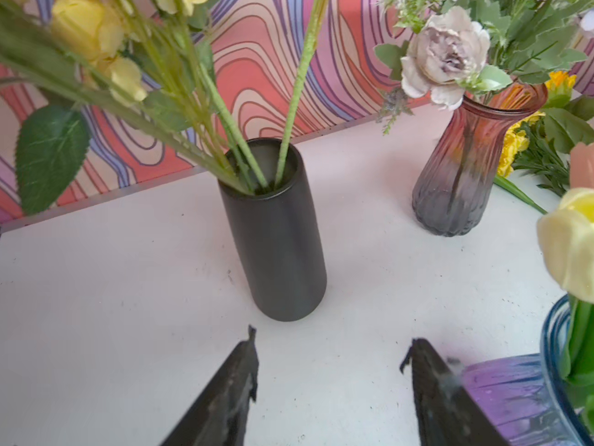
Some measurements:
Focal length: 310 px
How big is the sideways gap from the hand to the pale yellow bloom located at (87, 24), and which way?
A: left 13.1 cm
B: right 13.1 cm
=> A: left 13.1 cm
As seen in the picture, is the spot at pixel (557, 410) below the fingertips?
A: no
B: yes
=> B: yes
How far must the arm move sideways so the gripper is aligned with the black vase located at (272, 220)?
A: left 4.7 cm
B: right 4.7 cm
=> A: left 4.7 cm
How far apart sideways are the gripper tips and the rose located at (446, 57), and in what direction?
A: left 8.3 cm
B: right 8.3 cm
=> B: right 8.3 cm
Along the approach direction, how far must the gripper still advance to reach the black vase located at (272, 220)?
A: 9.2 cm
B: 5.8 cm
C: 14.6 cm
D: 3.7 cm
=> C: 14.6 cm
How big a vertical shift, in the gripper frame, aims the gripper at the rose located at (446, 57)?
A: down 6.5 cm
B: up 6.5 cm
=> B: up 6.5 cm
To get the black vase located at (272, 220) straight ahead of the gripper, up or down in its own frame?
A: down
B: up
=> A: down
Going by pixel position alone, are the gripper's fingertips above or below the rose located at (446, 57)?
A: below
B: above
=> A: below
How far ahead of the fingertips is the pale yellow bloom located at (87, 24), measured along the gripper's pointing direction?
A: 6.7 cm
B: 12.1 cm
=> B: 12.1 cm
